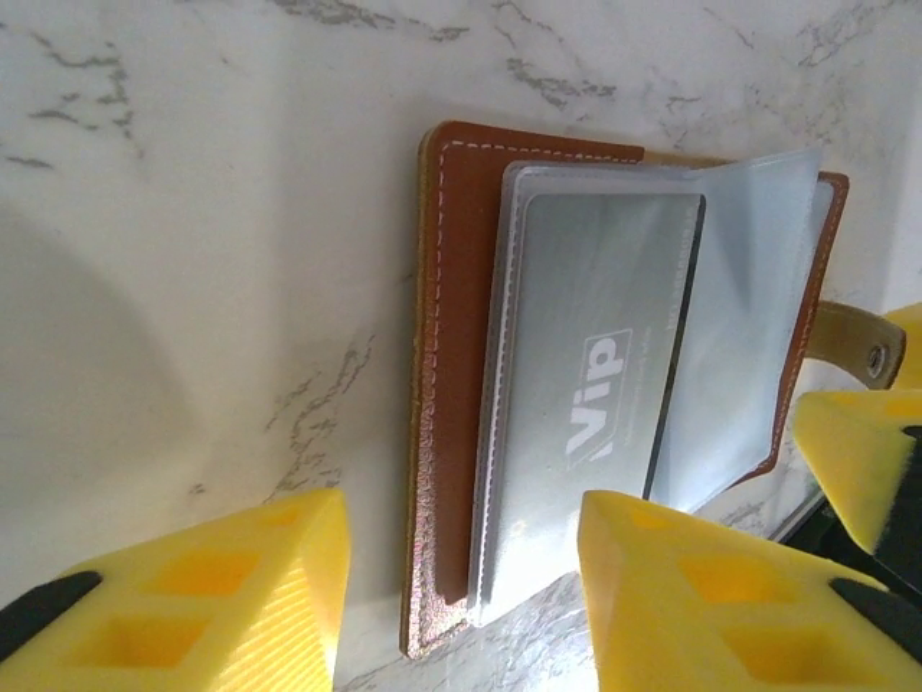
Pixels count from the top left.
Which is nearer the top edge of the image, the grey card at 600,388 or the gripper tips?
the grey card at 600,388

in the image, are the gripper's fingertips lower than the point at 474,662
no

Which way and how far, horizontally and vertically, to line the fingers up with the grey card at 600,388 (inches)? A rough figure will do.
1 inch to the right, then 0 inches up

